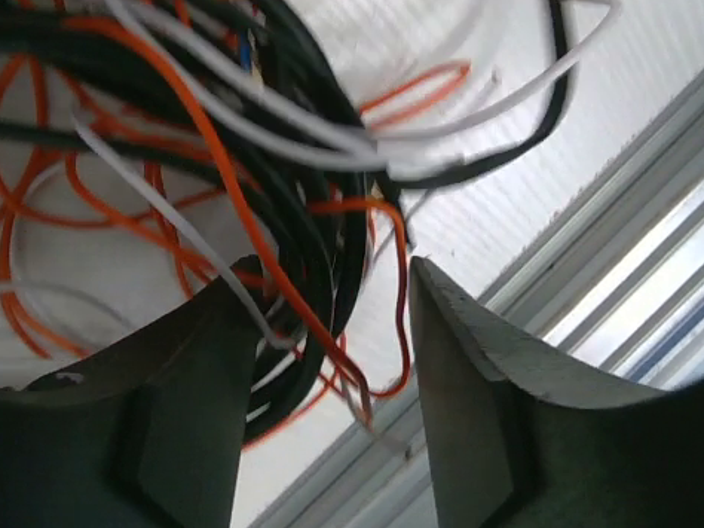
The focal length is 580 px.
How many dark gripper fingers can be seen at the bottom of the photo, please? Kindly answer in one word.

Two

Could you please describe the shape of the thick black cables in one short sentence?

They are long and thin, and bend round in curved loops.

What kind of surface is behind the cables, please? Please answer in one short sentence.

The cables are in front of a pale, whitish surface.

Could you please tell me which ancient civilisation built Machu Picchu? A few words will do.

The Inca civilisation

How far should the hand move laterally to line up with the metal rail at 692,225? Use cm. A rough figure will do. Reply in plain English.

Approximately 14 cm right.

